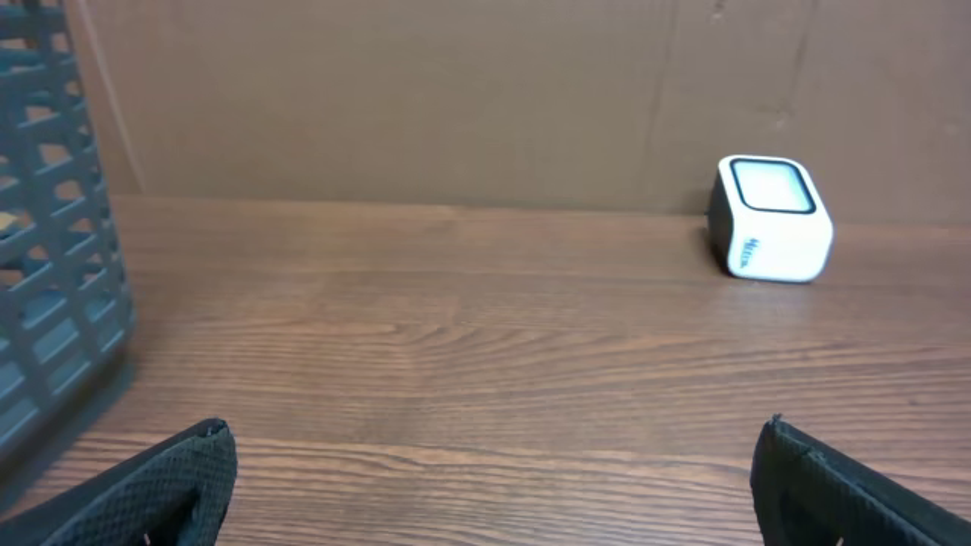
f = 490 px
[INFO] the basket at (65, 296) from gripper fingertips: 28.1 cm.
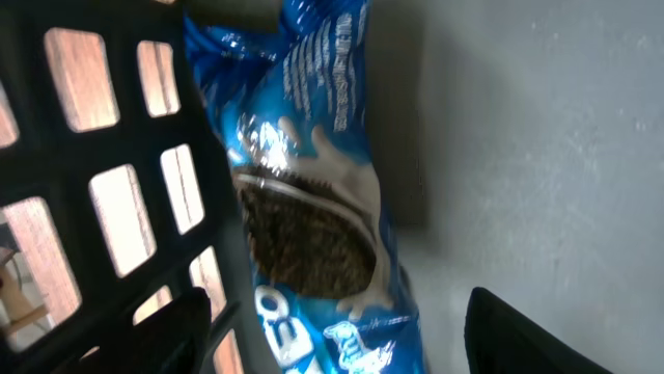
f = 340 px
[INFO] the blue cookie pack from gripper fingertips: 6.5 cm.
